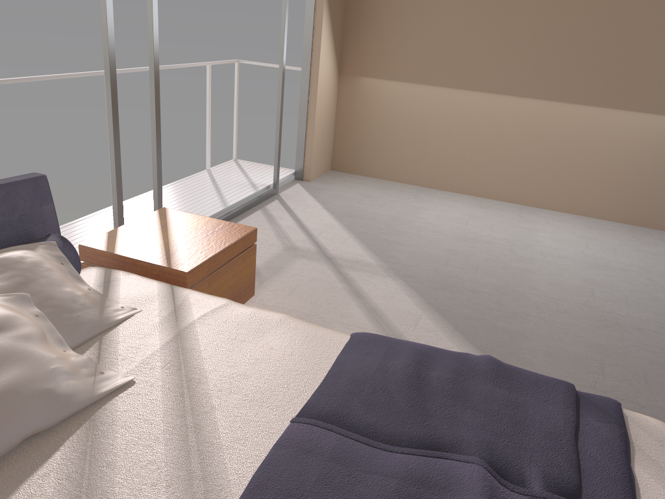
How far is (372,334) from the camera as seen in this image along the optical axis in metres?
2.04

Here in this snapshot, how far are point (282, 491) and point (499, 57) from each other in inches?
195

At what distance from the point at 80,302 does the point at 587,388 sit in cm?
236

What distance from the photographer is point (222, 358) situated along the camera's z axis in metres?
1.83

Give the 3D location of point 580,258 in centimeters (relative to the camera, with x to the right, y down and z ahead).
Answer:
(194, 7, 452)

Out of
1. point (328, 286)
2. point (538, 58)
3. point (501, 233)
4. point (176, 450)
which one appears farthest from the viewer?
point (538, 58)

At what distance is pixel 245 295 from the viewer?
9.74ft

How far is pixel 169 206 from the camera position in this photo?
4.55 m

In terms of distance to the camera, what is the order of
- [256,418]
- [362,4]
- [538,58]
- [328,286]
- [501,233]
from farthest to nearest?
[362,4]
[538,58]
[501,233]
[328,286]
[256,418]

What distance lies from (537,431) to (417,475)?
412 millimetres

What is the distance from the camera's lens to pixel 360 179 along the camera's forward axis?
6.10 m

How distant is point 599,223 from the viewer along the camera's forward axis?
17.7ft

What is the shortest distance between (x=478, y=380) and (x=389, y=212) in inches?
136

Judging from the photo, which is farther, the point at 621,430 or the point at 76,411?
the point at 621,430

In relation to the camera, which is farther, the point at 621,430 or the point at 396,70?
the point at 396,70

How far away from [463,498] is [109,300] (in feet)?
4.51

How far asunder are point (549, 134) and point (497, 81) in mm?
702

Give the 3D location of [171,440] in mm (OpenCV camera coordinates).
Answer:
(-409, 487, 1467)

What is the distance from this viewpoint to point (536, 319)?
3.49 m

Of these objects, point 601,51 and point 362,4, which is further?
point 362,4

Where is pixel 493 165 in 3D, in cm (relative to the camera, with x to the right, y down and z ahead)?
(160, -83, 571)

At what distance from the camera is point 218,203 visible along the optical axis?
474cm

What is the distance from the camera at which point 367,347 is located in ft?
6.34
